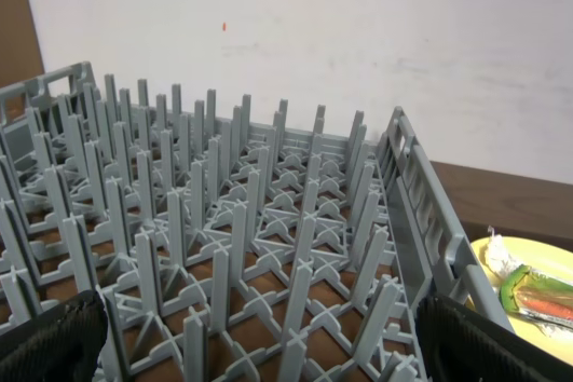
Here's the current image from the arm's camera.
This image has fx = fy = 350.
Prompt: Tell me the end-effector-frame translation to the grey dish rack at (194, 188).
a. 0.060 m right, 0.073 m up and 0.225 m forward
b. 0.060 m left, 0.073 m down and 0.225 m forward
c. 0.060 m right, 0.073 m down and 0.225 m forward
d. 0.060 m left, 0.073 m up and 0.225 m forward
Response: b. 0.060 m left, 0.073 m down and 0.225 m forward

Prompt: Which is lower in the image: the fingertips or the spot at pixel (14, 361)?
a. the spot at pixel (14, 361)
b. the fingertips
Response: a. the spot at pixel (14, 361)

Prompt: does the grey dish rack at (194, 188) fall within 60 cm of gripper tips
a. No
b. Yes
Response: b. Yes

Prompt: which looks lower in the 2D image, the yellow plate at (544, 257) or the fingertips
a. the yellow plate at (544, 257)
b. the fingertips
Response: b. the fingertips

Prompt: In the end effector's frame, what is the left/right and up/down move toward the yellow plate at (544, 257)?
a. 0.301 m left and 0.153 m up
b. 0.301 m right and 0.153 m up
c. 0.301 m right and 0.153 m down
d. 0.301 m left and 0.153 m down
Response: c. 0.301 m right and 0.153 m down

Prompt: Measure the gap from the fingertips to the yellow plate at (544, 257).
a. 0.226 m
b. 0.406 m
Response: b. 0.406 m

